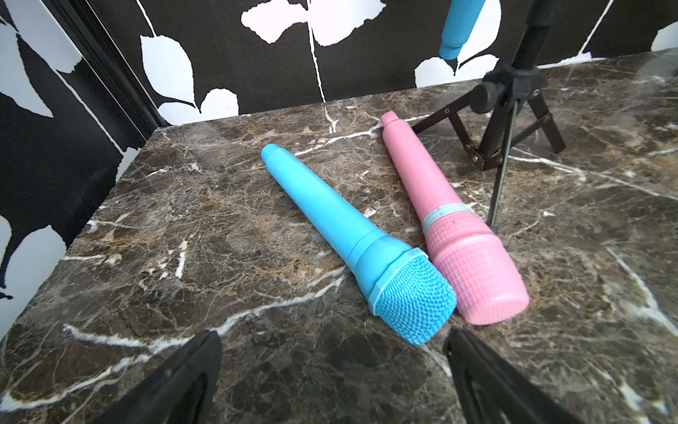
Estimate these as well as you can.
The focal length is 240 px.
> Which of the two, point (157, 155) or the blue microphone seen at (340, 234), is further from the camera? Tell me briefly.
Point (157, 155), I'd say.
> How much distance separates the camera from point (334, 264)? Tell me briefly.
Roughly 0.197 m.
> From the camera, how far is point (439, 246)? Tell me briefly.
0.160 m.
> Which is farther out, point (365, 93) or point (304, 369)? Tell me briefly.
Point (365, 93) is further away.
> Camera distance of point (220, 213)? Tell me briefly.
About 0.251 m.
> Checking: how far is point (220, 213) from the blue microphone seen at (340, 234)? Tell me briefly.
Just about 0.145 m.
> What's the distance from my viewpoint to point (590, 180)? Tell me briefly.
Approximately 0.224 m.
